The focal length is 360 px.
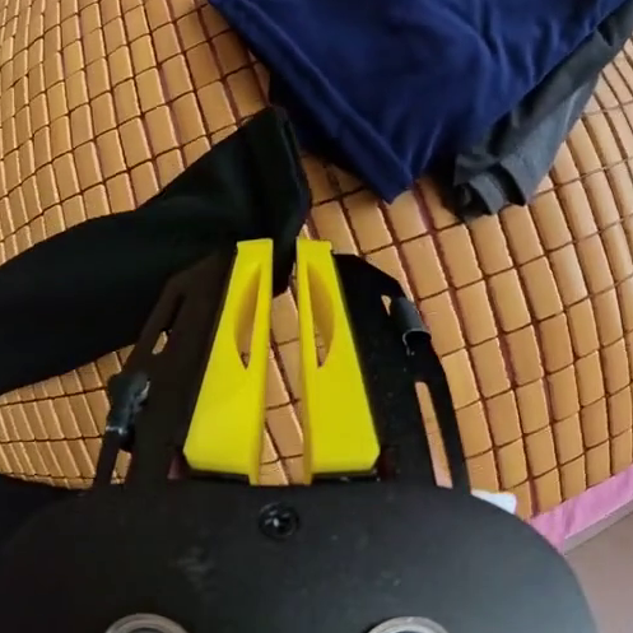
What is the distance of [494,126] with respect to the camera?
171 millimetres

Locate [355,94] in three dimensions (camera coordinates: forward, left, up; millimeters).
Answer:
(177, -25, 124)

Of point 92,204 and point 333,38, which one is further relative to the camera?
point 92,204

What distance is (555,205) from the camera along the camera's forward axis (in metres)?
0.200

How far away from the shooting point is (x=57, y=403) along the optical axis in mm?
256

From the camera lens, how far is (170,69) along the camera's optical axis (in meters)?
0.210

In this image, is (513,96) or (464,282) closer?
(513,96)

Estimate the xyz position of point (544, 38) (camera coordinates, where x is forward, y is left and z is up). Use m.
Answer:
(0.147, -0.145, 0.155)

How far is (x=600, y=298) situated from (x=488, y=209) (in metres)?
0.108

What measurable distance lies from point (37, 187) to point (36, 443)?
0.781ft

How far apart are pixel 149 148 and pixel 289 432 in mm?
224

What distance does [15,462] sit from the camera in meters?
0.277

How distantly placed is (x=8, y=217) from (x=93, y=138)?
0.121 meters

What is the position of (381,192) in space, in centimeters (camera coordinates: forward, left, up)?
(18.9, -3.7, 6.7)

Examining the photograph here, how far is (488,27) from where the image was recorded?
153mm

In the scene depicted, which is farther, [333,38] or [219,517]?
[333,38]

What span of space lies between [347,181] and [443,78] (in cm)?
8.5

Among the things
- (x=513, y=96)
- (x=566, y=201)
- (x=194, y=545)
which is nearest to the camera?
(x=194, y=545)

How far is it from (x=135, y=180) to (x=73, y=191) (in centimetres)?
6.2

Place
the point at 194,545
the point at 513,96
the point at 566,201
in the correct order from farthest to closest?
1. the point at 566,201
2. the point at 513,96
3. the point at 194,545

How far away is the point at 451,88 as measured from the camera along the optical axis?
159 mm

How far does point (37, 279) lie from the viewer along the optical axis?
0.735 ft

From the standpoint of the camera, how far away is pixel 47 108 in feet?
0.728
